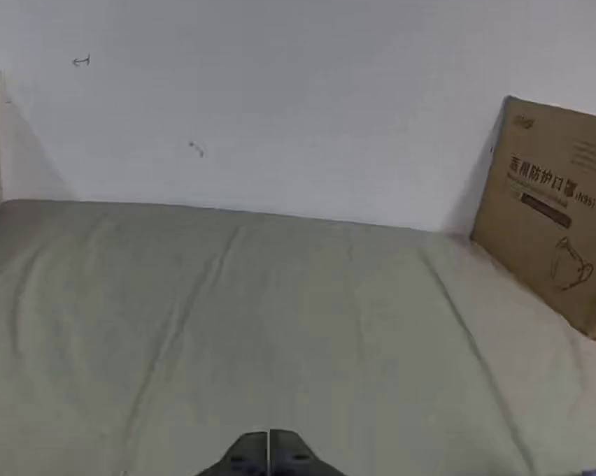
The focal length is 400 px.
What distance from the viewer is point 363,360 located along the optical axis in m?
0.566

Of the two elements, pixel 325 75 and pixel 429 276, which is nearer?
pixel 429 276

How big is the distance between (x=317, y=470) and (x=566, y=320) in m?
1.030

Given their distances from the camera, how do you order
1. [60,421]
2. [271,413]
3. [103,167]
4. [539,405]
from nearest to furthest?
[60,421]
[271,413]
[539,405]
[103,167]

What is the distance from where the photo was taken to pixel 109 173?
1022 mm

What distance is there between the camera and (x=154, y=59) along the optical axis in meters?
0.932

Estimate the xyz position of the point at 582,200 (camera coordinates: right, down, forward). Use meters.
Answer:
(0.720, -0.109, 0.849)

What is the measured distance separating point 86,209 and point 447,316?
909 mm

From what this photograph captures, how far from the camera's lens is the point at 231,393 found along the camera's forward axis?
1.497 feet

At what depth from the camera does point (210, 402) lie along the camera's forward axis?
435mm

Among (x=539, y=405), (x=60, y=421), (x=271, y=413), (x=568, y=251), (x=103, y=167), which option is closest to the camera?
(x=60, y=421)

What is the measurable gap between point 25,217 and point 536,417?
3.801 ft

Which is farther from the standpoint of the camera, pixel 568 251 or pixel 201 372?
pixel 568 251

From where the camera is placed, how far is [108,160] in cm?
100.9

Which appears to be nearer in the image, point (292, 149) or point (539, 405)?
point (539, 405)

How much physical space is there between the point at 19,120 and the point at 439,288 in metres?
1.180

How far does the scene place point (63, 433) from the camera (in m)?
0.338

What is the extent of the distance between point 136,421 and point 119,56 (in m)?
0.912

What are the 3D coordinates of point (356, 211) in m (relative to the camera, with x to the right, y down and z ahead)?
(0.179, -0.082, 1.211)

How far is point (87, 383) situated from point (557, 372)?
2.522 feet

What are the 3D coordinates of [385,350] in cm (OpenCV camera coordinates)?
(13.9, 17.5, 59.9)

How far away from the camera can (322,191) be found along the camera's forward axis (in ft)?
3.822

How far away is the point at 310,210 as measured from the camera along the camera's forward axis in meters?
1.182
